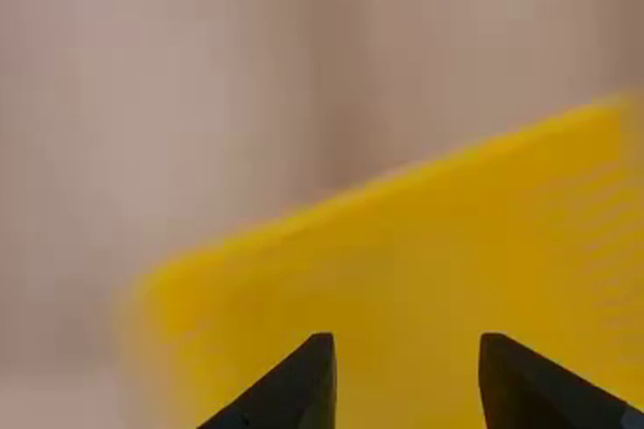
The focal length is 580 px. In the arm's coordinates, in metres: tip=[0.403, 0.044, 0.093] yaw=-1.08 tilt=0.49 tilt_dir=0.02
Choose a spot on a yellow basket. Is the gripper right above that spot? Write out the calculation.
Yellow basket: pixel (516, 240)
Where the gripper would land: (328, 328)
Offset right in the picture ~ 0.073 m
Offset up in the picture ~ 0.033 m
Picture right, in the arm's axes = (cos(yaw), sin(yaw)) = (cos(-1.08), sin(-1.08)) = (0.471, -0.882)
Picture up, in the arm's axes = (-sin(yaw), cos(yaw)) = (0.882, 0.471)
Move = offset right * picture right + offset up * picture up = 0.073 * (0.471, -0.882) + 0.033 * (0.882, 0.471) = (0.063, -0.049) m
Goal = tip + move = (0.403, 0.044) + (0.063, -0.049) = (0.466, -0.005) m
Distance to move = sqrt(0.063**2 + (-0.049)**2) = 0.080 m
Lined up (within 0.02 m)? 0.080 >= 0.02, so no
